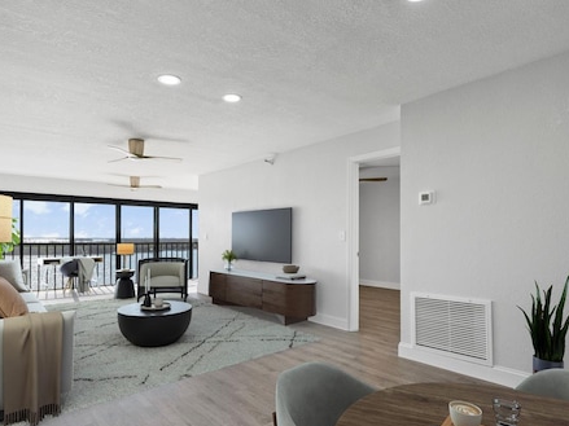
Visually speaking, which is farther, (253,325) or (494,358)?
(253,325)

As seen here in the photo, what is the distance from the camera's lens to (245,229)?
20.3 ft

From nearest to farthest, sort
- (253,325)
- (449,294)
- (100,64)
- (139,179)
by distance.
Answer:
(100,64) → (449,294) → (253,325) → (139,179)

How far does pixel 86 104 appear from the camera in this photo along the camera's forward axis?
11.5 feet

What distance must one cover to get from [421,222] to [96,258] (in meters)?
7.09

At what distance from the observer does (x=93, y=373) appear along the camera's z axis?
9.57 ft

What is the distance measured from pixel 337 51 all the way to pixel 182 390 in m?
2.82

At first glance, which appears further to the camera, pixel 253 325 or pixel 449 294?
pixel 253 325

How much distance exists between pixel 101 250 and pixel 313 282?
611 cm

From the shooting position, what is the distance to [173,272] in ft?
21.1

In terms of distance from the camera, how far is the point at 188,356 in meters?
3.42

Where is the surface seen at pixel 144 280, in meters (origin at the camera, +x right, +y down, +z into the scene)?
(-2.55, 1.23, 6.24)

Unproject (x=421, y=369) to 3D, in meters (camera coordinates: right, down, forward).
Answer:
(1.24, 1.44, 3.26)

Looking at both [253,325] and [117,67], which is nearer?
[117,67]

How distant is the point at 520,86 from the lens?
302cm

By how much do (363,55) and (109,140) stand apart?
3637 millimetres

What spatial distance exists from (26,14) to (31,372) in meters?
2.22

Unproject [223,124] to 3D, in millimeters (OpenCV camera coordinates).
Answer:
(-741, -1036, 4275)

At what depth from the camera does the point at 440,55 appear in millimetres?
2771

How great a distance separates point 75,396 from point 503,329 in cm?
342

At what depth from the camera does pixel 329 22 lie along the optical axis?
2327 mm

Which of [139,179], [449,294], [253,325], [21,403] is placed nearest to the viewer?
[21,403]

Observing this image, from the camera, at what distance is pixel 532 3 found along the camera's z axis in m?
2.21
